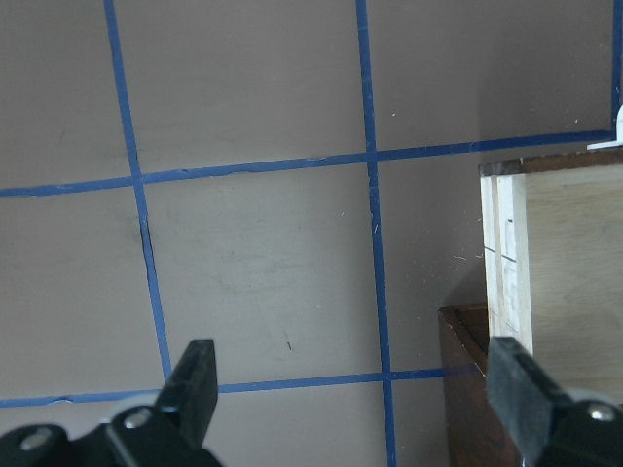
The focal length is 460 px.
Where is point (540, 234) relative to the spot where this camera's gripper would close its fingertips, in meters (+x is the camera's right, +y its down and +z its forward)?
(0.154, -0.037, 0.180)

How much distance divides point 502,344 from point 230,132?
14.67 inches

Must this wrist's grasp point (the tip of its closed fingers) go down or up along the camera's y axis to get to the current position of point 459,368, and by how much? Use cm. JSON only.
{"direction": "down", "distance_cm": 8.4}

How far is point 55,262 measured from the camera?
480 millimetres

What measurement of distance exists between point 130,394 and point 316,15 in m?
0.445

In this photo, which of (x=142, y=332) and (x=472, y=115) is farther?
(x=142, y=332)

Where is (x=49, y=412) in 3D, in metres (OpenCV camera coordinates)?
(-0.304, 0.202, 0.510)

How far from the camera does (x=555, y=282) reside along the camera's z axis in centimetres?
34.3

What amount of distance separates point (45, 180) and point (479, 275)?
0.458 meters

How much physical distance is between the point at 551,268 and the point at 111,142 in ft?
1.369

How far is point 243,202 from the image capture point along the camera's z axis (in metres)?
0.465

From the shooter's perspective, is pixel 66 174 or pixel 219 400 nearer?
pixel 66 174

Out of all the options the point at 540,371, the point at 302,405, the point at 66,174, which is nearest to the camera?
the point at 540,371

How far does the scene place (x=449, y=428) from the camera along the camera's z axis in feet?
1.614

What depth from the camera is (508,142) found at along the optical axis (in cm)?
44.8

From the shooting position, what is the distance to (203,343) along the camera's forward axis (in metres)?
0.136

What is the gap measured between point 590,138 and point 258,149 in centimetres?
32.7

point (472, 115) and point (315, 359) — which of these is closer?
point (472, 115)

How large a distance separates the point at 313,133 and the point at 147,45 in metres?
0.182

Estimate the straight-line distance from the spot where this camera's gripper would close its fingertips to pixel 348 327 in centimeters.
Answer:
33.3

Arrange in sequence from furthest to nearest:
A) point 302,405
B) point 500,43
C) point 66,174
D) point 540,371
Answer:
point 302,405
point 66,174
point 500,43
point 540,371

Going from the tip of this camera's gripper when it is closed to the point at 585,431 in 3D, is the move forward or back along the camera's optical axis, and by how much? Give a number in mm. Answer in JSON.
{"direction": "back", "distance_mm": 66}

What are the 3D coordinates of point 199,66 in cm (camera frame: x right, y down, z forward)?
(-11.7, -16.2, 44.3)

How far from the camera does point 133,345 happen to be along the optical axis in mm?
495

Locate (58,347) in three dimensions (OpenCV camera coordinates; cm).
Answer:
(-28.5, 12.7, 49.7)

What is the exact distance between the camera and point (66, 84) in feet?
1.471

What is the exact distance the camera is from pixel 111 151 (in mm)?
459
